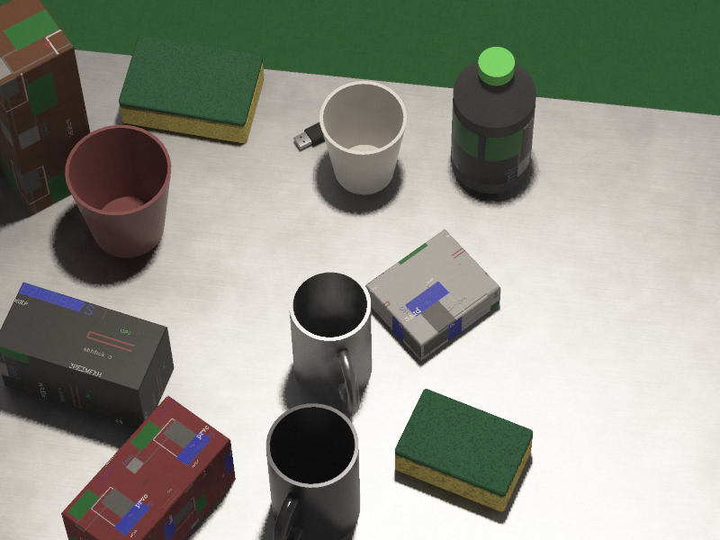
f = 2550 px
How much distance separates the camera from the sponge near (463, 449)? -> Maybe 6.8 ft.
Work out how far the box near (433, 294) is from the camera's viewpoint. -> That's 7.0 ft.
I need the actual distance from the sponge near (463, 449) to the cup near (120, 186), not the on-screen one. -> Roughly 1.3 ft in a straight line.
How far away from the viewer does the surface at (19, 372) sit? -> Somewhere near 6.9 ft.
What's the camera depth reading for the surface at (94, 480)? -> It's roughly 6.6 ft from the lens.
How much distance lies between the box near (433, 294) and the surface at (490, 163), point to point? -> Roughly 0.4 ft in a straight line.
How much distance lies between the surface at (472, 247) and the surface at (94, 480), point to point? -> roughly 1.3 ft
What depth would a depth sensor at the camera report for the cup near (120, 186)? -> I'd say 7.2 ft.
